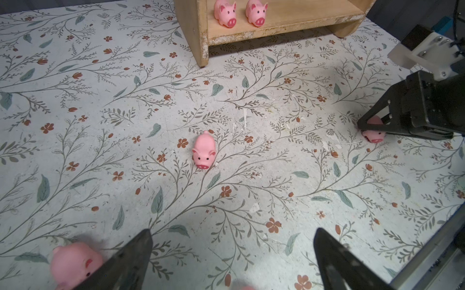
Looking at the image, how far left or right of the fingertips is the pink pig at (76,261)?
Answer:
Left 5.9 inches.
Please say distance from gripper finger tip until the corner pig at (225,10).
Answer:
~12.4 inches.
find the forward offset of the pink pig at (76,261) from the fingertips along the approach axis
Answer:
~1.3 inches.
